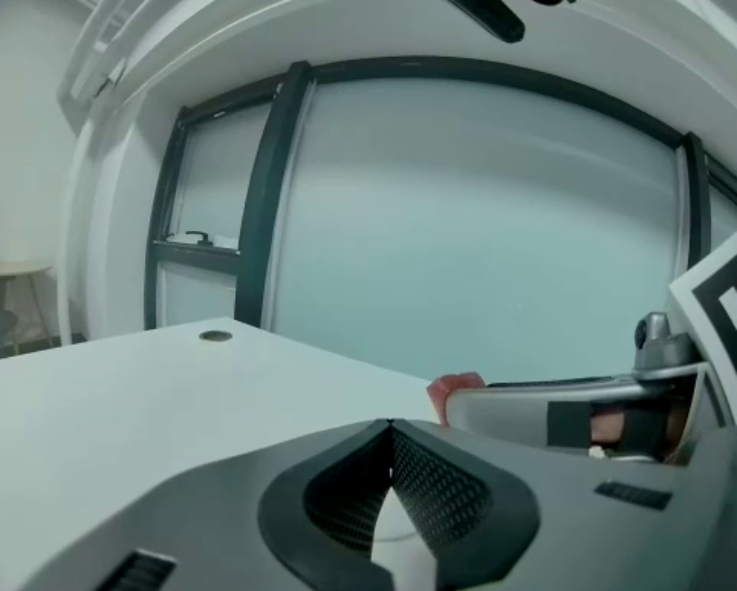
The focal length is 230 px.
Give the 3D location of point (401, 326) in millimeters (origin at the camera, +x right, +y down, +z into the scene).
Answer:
(112, 107, 776)

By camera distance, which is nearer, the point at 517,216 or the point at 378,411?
the point at 378,411

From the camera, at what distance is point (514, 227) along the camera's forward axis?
2.109 feet

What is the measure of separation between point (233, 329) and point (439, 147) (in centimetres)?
83.4

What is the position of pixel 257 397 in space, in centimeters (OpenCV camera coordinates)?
(-15.3, 13.5, 28.4)

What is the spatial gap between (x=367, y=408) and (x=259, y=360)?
8.50 inches

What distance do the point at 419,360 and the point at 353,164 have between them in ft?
2.462

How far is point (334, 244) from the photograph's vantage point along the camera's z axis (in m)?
0.843

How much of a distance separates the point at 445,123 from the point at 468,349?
0.800 m

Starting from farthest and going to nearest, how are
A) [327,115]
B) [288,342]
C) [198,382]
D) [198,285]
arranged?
[198,285] → [327,115] → [288,342] → [198,382]

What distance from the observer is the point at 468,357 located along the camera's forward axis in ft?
2.310

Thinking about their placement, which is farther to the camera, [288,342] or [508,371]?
[508,371]

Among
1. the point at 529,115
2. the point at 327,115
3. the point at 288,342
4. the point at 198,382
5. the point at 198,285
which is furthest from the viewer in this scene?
the point at 198,285

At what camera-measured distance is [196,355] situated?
0.350 metres

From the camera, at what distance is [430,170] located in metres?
0.721

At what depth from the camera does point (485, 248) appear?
67.6cm

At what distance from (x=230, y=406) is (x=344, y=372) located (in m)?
0.198

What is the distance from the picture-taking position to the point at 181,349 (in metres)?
0.356

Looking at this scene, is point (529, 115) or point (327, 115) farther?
point (327, 115)

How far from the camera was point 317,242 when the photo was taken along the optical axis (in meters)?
0.865

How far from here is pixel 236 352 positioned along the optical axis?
39.7 centimetres

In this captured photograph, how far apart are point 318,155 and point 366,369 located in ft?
2.764

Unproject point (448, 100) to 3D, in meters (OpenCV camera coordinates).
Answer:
(0.275, -0.726, 0.684)
